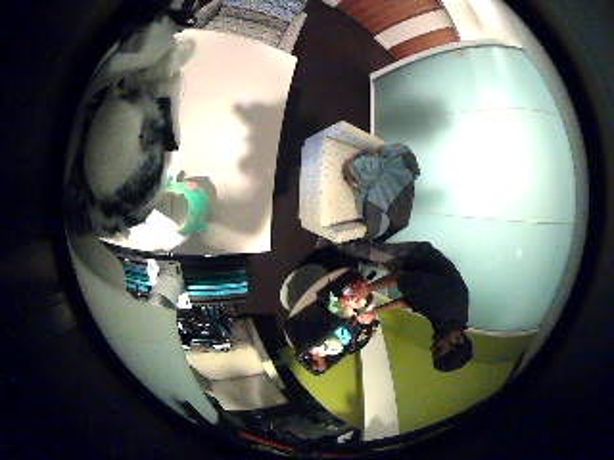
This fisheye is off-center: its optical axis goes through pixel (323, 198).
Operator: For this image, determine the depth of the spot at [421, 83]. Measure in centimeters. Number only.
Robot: 134.5
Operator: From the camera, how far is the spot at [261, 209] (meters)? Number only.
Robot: 0.442
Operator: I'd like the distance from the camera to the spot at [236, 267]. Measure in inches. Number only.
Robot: 16.6
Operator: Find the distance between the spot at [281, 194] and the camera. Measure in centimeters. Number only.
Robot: 124.8
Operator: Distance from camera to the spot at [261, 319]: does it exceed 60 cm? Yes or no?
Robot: yes
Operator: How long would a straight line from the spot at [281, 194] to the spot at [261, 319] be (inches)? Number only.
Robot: 52.2
